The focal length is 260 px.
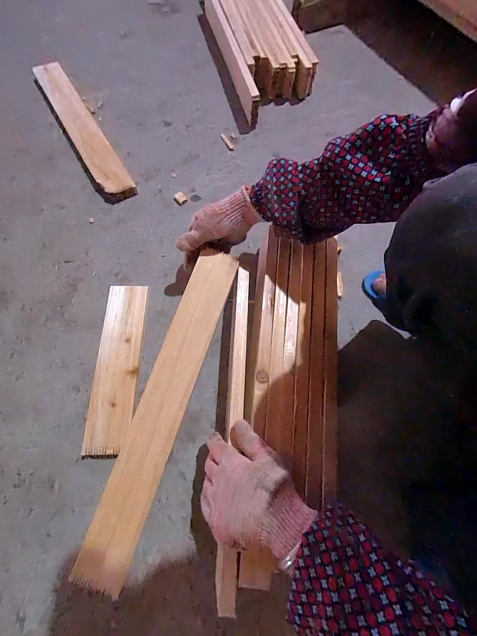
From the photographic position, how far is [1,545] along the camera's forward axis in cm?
36.0

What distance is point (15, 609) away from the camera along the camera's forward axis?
342 mm

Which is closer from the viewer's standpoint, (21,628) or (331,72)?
(21,628)

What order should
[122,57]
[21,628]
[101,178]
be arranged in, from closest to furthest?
[21,628] < [101,178] < [122,57]

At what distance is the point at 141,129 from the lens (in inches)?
24.29

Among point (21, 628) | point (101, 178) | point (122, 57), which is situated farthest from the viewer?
point (122, 57)

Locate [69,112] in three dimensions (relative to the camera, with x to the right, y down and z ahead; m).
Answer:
(-0.389, -0.471, 0.606)

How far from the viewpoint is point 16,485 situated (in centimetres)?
38.4

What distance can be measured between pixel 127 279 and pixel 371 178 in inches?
16.89

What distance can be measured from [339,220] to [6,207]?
0.63 m

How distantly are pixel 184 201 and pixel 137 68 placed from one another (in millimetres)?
505

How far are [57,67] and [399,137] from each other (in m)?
0.84

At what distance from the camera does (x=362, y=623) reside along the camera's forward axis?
0.22 meters

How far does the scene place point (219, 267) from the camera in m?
0.43

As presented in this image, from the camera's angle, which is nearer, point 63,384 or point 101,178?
point 63,384

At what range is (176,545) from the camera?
0.36m

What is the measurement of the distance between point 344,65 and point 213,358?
0.89 meters

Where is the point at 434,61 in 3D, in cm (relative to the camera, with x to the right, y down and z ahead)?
(52.4, -68.4, 70.5)

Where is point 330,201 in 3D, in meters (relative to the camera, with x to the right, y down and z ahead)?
(0.122, -0.155, 0.350)

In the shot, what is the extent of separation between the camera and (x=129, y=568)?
1.128 feet

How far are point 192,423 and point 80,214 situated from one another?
0.47m

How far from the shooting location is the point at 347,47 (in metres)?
0.77

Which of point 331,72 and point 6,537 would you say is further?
point 331,72
